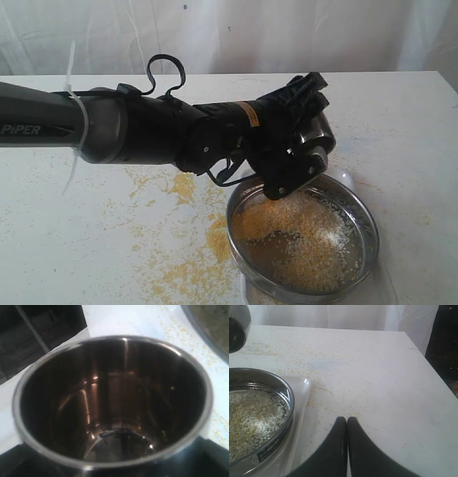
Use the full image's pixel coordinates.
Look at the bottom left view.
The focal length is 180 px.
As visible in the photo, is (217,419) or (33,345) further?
(33,345)

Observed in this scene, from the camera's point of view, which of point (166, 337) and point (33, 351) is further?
point (33, 351)

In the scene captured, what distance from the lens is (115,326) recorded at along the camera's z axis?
0.43 meters

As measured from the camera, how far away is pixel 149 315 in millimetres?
292

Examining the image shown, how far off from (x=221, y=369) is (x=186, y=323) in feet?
0.24

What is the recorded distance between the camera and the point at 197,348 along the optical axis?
0.784 feet

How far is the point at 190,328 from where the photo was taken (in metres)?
0.23

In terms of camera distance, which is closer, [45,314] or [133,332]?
[133,332]

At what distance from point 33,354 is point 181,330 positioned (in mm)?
1781

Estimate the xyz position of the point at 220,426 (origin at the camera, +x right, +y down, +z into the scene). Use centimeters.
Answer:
(17.1, 7.0, 28.7)

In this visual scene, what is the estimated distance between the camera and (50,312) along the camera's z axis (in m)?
1.84

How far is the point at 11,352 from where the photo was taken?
177.7cm

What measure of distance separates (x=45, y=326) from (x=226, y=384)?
1.97 meters

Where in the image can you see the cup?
(114,384)

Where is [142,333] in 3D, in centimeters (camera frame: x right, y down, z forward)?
(5.6, -9.5, 33.8)

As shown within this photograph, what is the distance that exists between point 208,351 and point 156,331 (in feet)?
0.33

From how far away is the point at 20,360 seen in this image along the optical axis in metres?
1.74

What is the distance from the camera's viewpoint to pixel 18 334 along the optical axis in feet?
5.86
